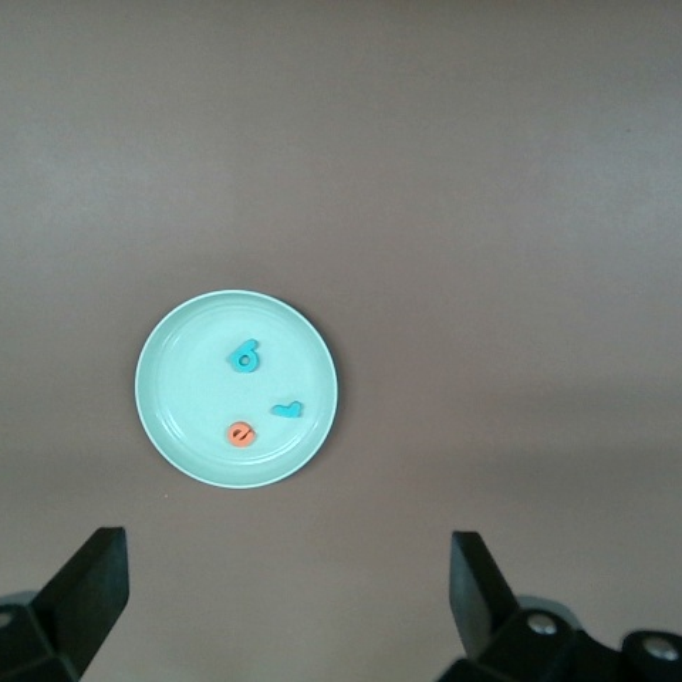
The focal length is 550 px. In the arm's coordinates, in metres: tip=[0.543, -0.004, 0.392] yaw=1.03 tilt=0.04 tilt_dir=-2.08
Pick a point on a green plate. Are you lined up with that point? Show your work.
Green plate: pixel (202, 384)
Where the gripper would land: (329, 360)
Gap right in the image ≈ -0.129 m
Gap up in the image ≈ -0.026 m
Image right, in the arm's axes = (cos(yaw), sin(yaw)) = (cos(1.03), sin(1.03)) = (0.515, 0.857)
Image up, in the arm's axes = (-sin(yaw), cos(yaw)) = (-0.857, 0.515)
Move = gap right × image right + gap up × image up = -0.129 × (0.515, 0.857) + (-0.026) × (-0.857, 0.515) = (-0.044, -0.124) m
Goal = tip + move = (0.543, -0.004) + (-0.044, -0.124) = (0.499, -0.128) m
Distance to move = √((-0.044)² + (-0.124)²) = 0.132 m
Lined up (within 0.02 m)? 0.132 ≥ 0.02, so no
